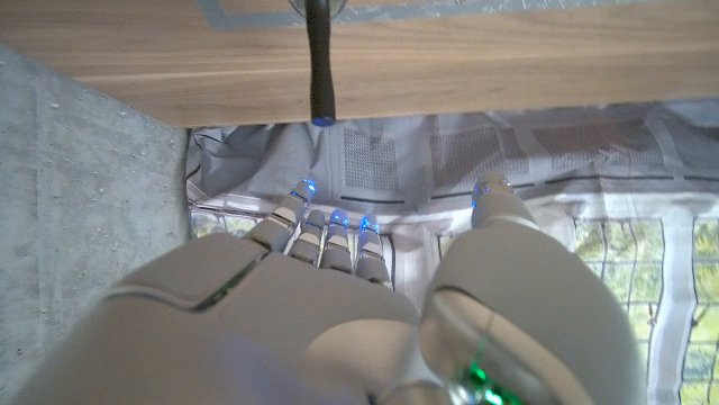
- How far away from the viewer does pixel (366, 189) sit? No need to be exact. Say it as you would aloud.
- Fifty-one centimetres
- Camera distance of pixel (656, 201)? No need to be exact. Say it as you would aloud.
- Forty-four centimetres
- Distance of pixel (300, 153) from the lens? No need to be exact. Say it as you would aloud.
- Fifty centimetres
- What's the distance to pixel (79, 180) from the camera position? No need to be exact. Say it as you would aloud.
- Thirty-two centimetres
- How far is pixel (656, 201) located from pixel (361, 47)? No need to be exact. Say it as you would aloud.
- Fifty-seven centimetres
- So is pixel (233, 84) further from the camera than 20 centimetres, would you say?
- Yep
- Estimate how far from the lens pixel (139, 222) is. No need to be exact. Say it as you would aloud.
- Forty-one centimetres
- Checking: how far is pixel (361, 47) from my camera right now? No need to be exact. Say it as you would aloud.
- Twenty-nine centimetres
